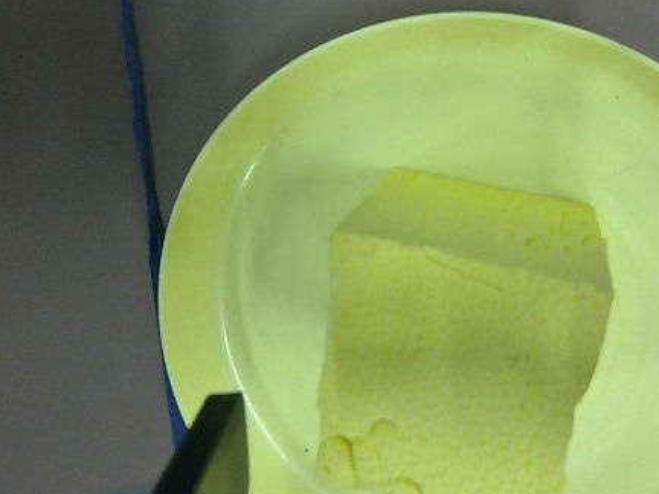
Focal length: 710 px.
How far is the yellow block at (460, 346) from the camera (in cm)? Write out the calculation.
Physical size ≈ 6.9 cm
Edges: (330, 322), (592, 371)
Size in the image = √((592 − 330)² + (371 − 322)²) = 267 px
Distance = focal length × physical size / size in the image = 710 × 6.9 / 267 = 18.3 cm
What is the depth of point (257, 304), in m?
0.227
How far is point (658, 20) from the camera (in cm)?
19.7
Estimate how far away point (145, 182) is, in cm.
23.7
